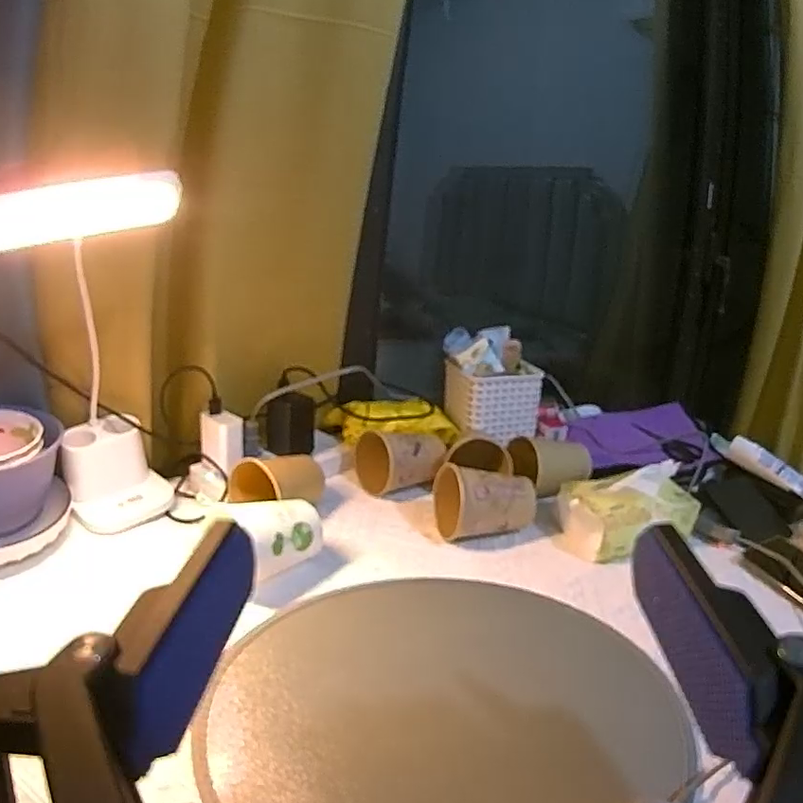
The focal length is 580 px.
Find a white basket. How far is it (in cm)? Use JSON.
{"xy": [497, 406], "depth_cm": 69.2}
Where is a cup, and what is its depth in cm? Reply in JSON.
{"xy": [471, 501], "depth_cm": 51.2}
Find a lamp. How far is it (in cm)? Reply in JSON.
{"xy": [108, 475], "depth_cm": 48.9}
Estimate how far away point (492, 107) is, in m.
0.80
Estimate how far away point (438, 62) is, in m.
0.71
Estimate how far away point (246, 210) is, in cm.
53.8
